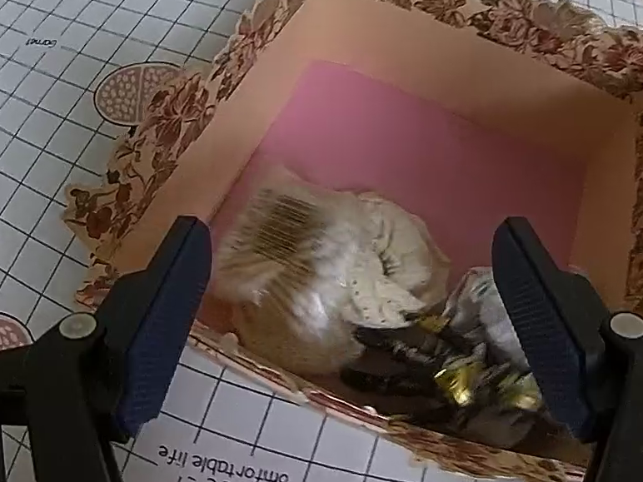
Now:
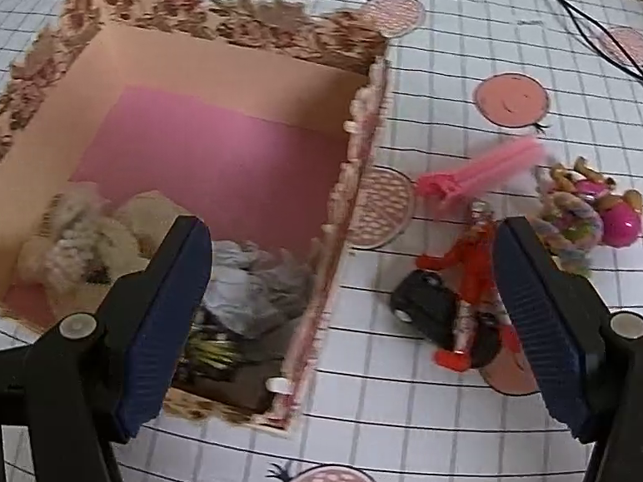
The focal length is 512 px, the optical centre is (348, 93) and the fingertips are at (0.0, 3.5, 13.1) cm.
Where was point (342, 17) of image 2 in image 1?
[625, 36]
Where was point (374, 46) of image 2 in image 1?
out of view
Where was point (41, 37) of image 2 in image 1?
out of view
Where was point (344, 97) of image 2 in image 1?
[580, 115]
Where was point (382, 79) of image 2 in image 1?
out of view
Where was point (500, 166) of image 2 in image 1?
out of view
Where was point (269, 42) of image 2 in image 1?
[528, 44]
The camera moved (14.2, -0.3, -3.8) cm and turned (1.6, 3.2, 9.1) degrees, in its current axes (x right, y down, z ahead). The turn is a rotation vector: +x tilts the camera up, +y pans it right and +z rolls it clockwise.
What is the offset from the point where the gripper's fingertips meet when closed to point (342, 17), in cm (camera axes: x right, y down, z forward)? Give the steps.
Match in image 1: (625, 36)
Lens distortion: too large to triangulate
Depth ≈ 31.1 cm
Right of the camera = (x - centre x) · depth / focal length = (342 - 348) · 31.1 / 512 = -0.4 cm
Down from the camera = (y - centre y) · depth / focal length = (17 - 93) · 31.1 / 512 = -4.6 cm
From the fingertips = (right, down, depth) - fingertips = (-0.4, -4.6, 31.1) - (0.0, 3.5, 13.1) = (-0.4, -8.1, 18.0) cm
If I closed now, would that point be between the fingertips? no
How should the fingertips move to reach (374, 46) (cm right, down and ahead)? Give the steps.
Match in image 1: out of view, so can't triangulate
Depth ≈ 31.9 cm
Right of the camera = (x - centre x) · depth / focal length = (374 - 348) · 31.9 / 512 = 1.6 cm
Down from the camera = (y - centre y) · depth / focal length = (46 - 93) · 31.9 / 512 = -2.9 cm
From the fingertips = (right, down, depth) - fingertips = (1.6, -2.9, 31.9) - (0.0, 3.5, 13.1) = (1.6, -6.4, 18.8) cm
If I closed now, would that point be between the fingertips? no
